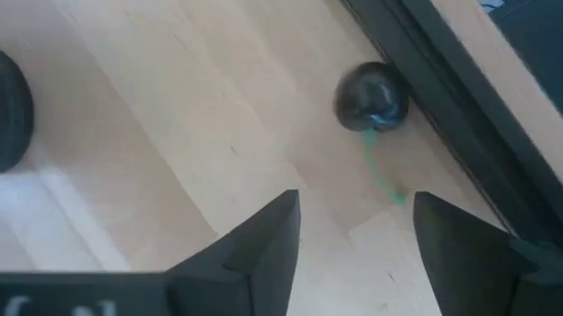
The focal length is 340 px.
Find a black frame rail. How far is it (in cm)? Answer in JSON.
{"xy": [459, 109], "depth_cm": 10.3}
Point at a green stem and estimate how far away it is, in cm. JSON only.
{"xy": [374, 167], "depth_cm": 12.3}
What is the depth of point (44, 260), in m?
0.166
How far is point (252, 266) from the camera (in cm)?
6.3
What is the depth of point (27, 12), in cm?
14.8
